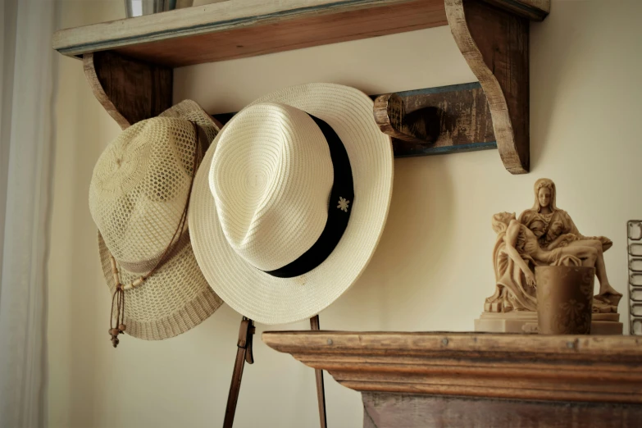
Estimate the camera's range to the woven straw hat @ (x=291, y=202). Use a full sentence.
Measured from the camera, the woven straw hat @ (x=291, y=202) is 1.58 m away.
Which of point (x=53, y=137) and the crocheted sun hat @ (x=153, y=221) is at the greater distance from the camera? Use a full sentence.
Checking point (x=53, y=137) against the crocheted sun hat @ (x=153, y=221), the farther from the camera turns out to be point (x=53, y=137).
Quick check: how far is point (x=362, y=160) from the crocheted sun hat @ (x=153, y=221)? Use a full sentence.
The Euclidean distance from point (x=362, y=160) to the crocheted sun hat @ (x=153, y=221) measures 0.32 m.
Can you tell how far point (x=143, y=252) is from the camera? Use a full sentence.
From the look of it, point (x=143, y=252) is 1.75 m from the camera.
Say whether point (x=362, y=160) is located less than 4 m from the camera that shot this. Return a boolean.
True
